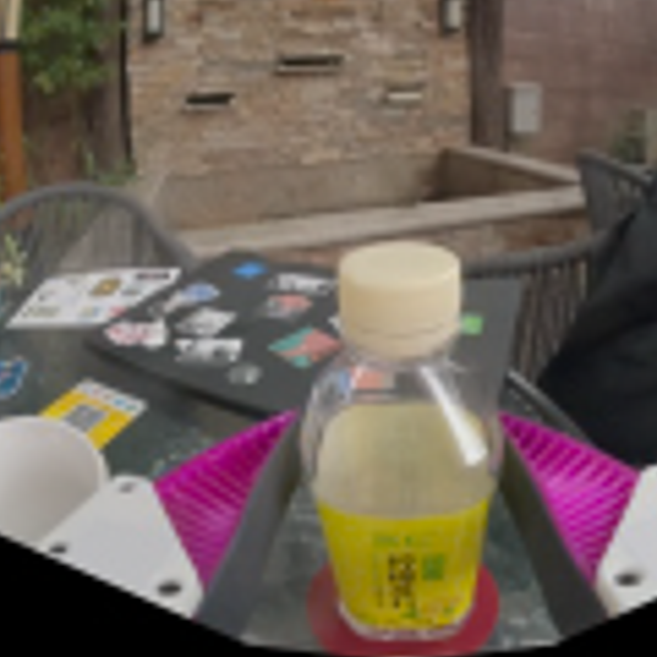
- Report the depth value at the brick outdoor fireplace at (298,68).
- 2.93 metres
- Say the depth of the spot at (424,177).
- 3.48 metres
- What's farther from the viewpoint: the spot at (396,68) or the spot at (62,68)?
- The spot at (396,68)
- Range to the spot at (271,123)?
- 3.07 metres
